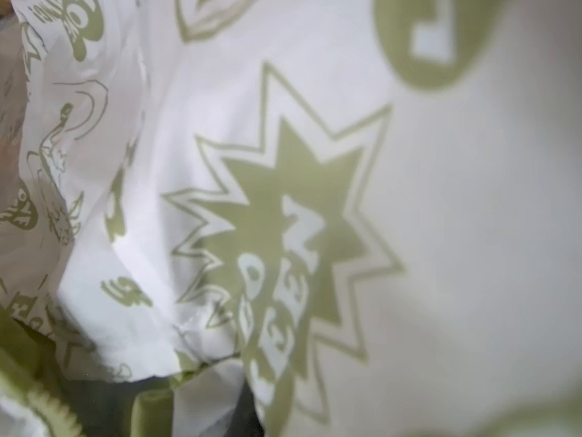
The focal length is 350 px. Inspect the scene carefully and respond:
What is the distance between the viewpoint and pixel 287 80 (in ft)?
0.179

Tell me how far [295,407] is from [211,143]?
0.048 m

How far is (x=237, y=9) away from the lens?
0.193 feet

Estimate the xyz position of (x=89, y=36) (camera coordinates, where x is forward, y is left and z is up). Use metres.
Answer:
(0.130, 0.081, 0.068)

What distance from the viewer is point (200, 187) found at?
0.236ft

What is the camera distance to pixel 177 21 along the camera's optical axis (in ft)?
0.225

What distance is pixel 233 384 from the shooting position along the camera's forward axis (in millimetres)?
85

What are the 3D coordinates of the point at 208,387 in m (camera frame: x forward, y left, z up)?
(0.086, 0.020, -0.038)

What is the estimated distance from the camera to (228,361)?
9.3cm

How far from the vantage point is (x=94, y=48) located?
0.129m

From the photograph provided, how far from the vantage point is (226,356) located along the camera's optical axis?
9.5 centimetres

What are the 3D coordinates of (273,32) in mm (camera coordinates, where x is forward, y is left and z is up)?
(54, 3, 28)

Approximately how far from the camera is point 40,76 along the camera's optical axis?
150 mm
